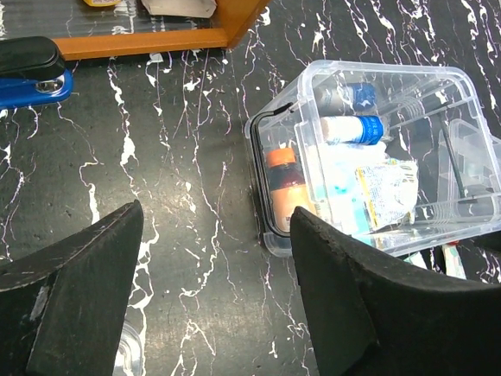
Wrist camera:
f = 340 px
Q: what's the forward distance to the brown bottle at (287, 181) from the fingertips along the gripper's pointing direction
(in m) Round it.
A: Looks like 0.13 metres.
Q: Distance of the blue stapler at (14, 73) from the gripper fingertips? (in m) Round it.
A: Estimated at 0.21 metres.
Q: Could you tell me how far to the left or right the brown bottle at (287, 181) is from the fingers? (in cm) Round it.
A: Roughly 7 centimetres right for the brown bottle at (287, 181).
